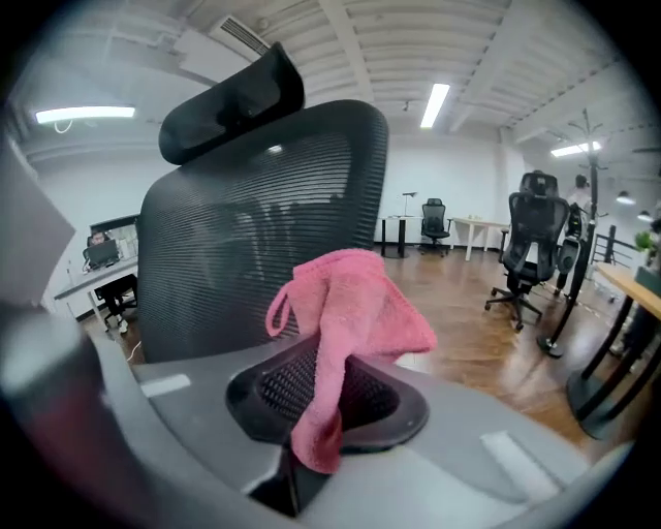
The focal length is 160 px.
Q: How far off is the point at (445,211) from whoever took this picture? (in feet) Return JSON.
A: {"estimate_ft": 9.2}
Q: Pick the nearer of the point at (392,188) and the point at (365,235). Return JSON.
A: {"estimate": "point at (365,235)"}
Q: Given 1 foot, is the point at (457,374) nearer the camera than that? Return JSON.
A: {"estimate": false}
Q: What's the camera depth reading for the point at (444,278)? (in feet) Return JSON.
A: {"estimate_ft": 5.9}
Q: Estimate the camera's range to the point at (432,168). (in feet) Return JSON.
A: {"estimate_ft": 8.6}
